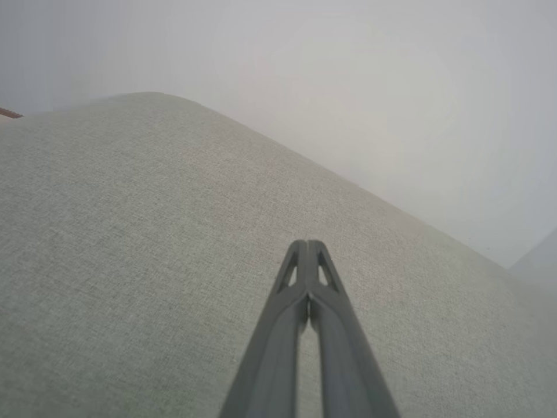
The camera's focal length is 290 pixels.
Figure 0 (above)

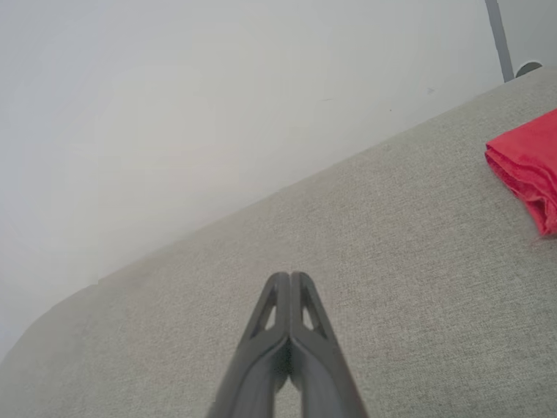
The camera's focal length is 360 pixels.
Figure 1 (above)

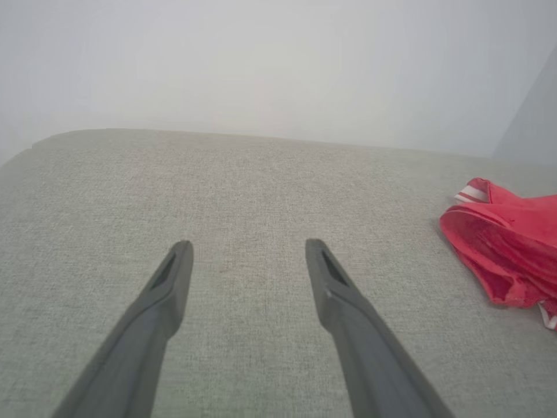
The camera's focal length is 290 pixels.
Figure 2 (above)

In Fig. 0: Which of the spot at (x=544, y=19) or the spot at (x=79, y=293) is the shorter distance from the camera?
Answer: the spot at (x=79, y=293)
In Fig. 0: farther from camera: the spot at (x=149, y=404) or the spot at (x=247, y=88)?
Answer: the spot at (x=247, y=88)
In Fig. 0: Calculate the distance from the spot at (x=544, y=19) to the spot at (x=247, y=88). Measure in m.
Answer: about 0.630 m
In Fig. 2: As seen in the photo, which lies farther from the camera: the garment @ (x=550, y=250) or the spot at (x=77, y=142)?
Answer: the spot at (x=77, y=142)
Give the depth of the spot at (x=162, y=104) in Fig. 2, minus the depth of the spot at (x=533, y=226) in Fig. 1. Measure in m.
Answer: 0.399 m
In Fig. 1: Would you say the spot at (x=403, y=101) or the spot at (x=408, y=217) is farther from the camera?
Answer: the spot at (x=403, y=101)
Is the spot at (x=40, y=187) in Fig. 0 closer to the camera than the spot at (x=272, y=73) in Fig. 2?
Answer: yes
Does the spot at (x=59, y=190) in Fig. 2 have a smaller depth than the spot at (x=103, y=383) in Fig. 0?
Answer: no
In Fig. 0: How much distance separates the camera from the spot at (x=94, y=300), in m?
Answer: about 0.197 m
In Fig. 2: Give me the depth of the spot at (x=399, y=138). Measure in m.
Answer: about 0.724 m
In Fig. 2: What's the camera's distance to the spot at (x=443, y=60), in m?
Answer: about 0.619 m
